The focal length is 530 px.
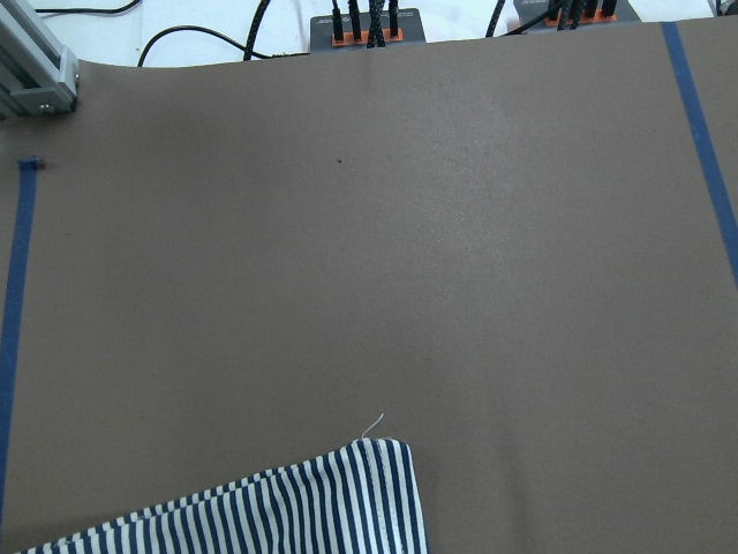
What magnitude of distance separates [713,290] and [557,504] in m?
0.14

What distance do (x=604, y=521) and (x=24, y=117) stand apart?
0.40 metres

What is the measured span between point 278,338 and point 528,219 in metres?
0.15

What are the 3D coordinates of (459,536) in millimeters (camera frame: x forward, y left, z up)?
(256, -43, -125)

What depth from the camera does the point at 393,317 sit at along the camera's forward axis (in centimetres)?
28.8

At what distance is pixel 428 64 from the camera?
33.7cm

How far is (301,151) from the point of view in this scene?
0.32 meters

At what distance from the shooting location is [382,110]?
0.33 meters

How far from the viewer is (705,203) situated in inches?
11.94

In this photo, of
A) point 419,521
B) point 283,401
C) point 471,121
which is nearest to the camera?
point 419,521

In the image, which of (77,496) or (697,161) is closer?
(77,496)

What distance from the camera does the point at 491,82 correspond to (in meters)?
0.33

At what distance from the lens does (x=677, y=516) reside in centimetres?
25.5

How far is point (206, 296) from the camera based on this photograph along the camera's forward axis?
0.29 m

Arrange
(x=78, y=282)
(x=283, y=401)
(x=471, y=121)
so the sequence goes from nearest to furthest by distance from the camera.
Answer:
(x=283, y=401) < (x=78, y=282) < (x=471, y=121)

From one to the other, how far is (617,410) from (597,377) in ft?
0.06

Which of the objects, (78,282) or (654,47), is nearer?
(78,282)

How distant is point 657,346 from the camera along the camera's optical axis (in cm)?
27.9

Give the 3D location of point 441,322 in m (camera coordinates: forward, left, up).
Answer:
(0.287, -0.038, -0.025)

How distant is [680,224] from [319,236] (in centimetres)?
20.4

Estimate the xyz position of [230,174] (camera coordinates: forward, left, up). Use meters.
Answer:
(0.317, 0.083, 0.060)

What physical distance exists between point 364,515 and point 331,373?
0.07m

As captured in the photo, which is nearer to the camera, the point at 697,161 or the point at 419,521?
the point at 419,521
